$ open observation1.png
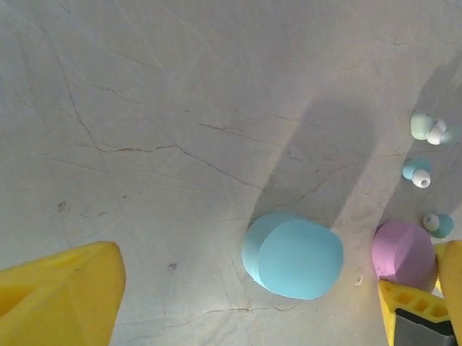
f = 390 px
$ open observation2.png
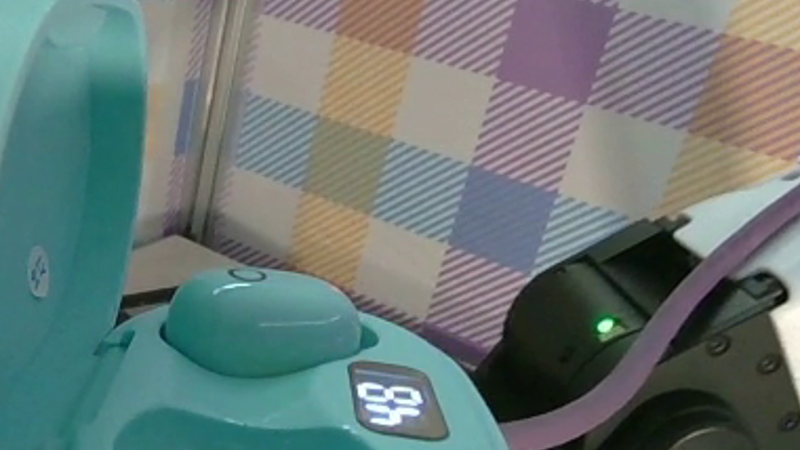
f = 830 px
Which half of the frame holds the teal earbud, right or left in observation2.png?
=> left
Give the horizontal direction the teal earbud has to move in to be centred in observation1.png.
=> left
